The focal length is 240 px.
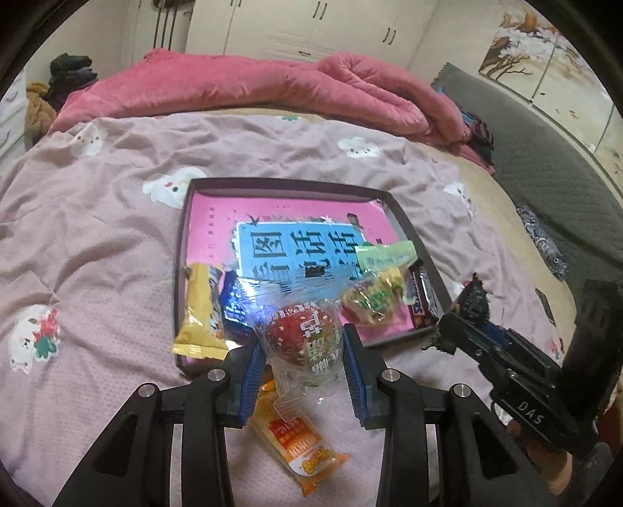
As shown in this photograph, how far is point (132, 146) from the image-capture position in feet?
0.950

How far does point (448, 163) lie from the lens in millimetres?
575

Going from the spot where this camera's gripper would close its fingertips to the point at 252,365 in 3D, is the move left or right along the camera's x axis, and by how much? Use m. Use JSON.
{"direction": "left", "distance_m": 0.021}

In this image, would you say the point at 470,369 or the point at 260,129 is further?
the point at 260,129

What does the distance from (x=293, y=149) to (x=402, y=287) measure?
28.6cm

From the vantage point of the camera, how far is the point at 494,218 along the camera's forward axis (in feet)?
1.946

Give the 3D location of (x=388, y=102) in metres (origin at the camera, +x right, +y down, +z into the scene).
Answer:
(0.313, -0.633, 0.730)

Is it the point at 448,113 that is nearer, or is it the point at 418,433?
the point at 418,433

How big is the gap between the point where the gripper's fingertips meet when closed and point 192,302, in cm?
9.1

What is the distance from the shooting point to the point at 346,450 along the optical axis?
163 mm

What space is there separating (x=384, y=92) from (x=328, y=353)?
0.992 metres

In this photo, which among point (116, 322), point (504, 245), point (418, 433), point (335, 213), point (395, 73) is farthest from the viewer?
point (395, 73)

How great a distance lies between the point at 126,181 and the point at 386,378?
36.7cm

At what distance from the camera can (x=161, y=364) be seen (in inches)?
6.10

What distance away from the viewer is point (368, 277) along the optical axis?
0.254 meters

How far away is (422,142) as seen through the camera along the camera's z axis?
839 millimetres

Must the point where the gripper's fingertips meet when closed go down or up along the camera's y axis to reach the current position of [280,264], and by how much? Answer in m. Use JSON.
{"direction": "up", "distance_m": 0.038}

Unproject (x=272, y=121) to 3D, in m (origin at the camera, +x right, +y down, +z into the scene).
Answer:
(-0.070, -0.299, 0.428)

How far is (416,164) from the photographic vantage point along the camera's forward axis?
51.9 cm

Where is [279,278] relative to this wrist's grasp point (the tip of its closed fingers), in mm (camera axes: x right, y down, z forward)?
(-28, -23, 118)

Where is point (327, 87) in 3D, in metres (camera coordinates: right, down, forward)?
(0.062, -0.538, 0.575)

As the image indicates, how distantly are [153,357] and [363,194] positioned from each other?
346mm

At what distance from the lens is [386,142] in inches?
19.18

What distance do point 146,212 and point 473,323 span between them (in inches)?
13.13

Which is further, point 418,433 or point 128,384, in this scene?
point 128,384

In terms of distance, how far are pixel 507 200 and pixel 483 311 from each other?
1.254 m

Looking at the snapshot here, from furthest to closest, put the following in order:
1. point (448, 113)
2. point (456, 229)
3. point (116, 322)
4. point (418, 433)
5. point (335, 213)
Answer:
point (448, 113) > point (456, 229) > point (335, 213) > point (116, 322) > point (418, 433)
